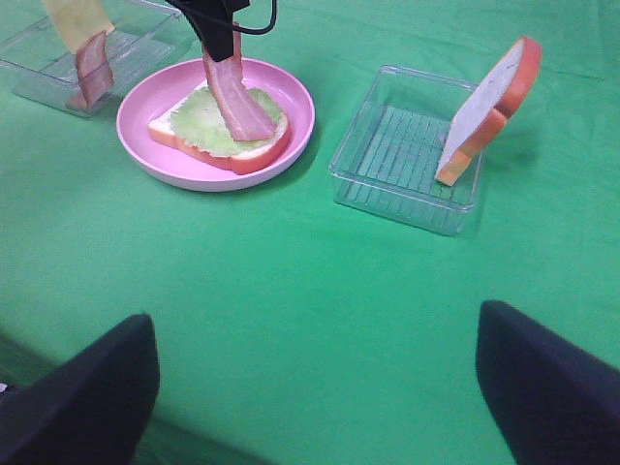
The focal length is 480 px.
Prompt: depth of the point at 166,242
A: 88.6 centimetres
B: 62.4 centimetres
C: 31.0 centimetres
D: 44.0 centimetres
Response: D: 44.0 centimetres

Prompt: Distance to the point at 366,65 exceeds distance to the point at 498,109 by how much?
A: 4.7 centimetres
B: 2.2 centimetres
C: 10.2 centimetres
D: 21.9 centimetres
Response: D: 21.9 centimetres

Prompt: Could you estimate how far the point at 170,29 is from the camera?
A: 68.0 centimetres
B: 44.1 centimetres
Response: A: 68.0 centimetres

